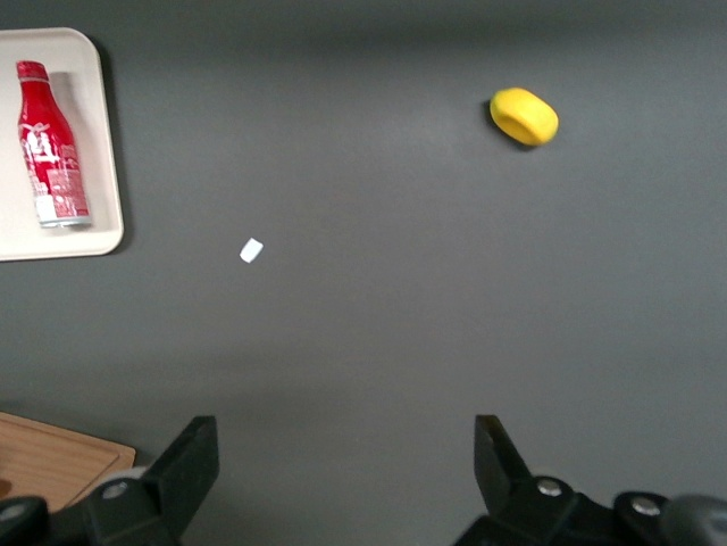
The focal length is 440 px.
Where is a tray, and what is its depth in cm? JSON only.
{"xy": [35, 245], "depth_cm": 55.1}
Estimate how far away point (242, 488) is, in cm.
59.9
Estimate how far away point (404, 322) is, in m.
0.579
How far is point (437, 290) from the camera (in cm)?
57.6
